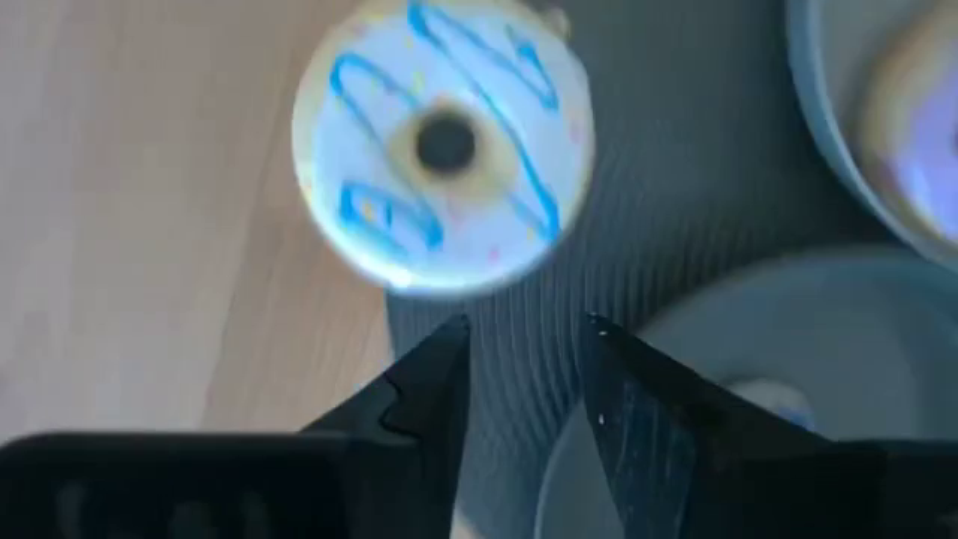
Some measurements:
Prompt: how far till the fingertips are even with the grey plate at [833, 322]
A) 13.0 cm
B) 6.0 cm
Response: B

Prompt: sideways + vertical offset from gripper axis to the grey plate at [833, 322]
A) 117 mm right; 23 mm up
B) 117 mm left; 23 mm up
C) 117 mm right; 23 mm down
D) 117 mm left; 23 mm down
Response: C

